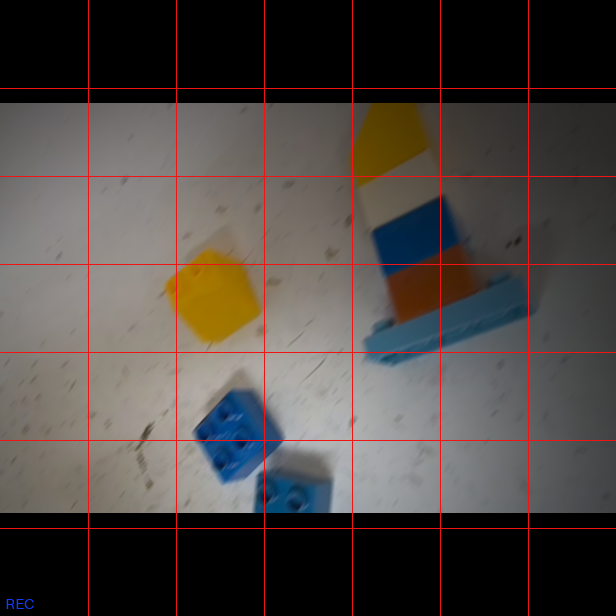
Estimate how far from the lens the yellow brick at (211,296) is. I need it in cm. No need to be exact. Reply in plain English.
I'd say 27 centimetres.

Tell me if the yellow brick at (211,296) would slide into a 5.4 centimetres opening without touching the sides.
Yes.

